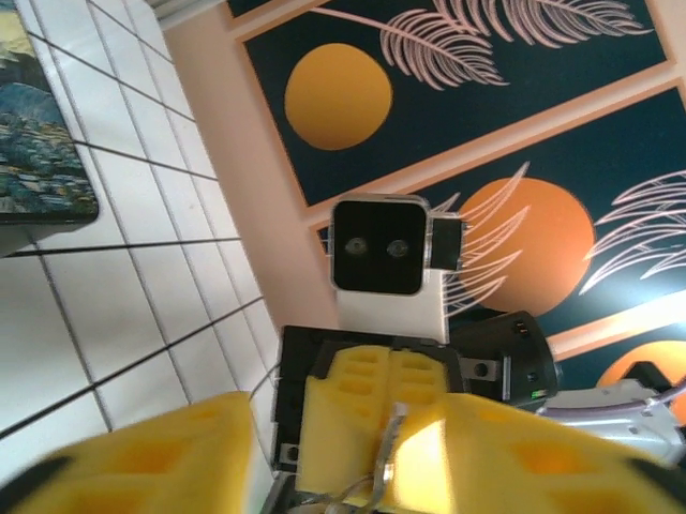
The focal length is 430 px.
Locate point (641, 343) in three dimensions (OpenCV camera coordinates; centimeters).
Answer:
(49.6, 13.8, 69.3)

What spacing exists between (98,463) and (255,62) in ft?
2.507

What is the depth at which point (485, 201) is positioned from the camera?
2.292 ft

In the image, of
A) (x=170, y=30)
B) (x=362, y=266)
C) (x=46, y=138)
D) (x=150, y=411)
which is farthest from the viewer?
(x=170, y=30)

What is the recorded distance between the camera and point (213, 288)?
52.5 cm

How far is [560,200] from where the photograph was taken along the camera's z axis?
2.249 ft

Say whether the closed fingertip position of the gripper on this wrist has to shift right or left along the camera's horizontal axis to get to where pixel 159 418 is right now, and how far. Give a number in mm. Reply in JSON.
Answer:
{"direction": "left", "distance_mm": 35}

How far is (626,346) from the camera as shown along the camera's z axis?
695 mm

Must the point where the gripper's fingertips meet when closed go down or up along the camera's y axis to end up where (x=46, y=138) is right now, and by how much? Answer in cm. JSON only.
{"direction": "up", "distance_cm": 9.5}

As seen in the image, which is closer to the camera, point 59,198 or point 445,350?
point 445,350

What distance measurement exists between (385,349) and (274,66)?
26.81 inches

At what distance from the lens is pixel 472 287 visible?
2.330ft

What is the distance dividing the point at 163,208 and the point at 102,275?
0.154m

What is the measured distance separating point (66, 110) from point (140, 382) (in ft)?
0.816

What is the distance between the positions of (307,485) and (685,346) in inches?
31.95

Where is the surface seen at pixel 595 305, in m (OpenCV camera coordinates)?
(0.419, 0.076, 0.693)

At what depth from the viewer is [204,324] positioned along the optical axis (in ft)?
1.542

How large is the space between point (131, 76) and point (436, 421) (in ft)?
1.839

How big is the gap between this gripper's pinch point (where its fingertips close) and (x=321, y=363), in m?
0.054

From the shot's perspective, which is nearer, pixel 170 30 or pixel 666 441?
pixel 666 441

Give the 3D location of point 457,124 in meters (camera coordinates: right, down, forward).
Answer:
(0.191, -0.222, 0.697)

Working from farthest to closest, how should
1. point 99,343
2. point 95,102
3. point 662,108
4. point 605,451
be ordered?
1. point 662,108
2. point 95,102
3. point 99,343
4. point 605,451

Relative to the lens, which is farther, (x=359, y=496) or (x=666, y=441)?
(x=666, y=441)

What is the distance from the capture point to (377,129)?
2.335ft

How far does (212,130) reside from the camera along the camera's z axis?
28.66 inches

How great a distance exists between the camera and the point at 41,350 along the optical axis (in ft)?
0.864

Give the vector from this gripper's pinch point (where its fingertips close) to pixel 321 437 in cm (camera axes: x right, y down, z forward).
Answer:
(-0.7, 1.7, 2.8)
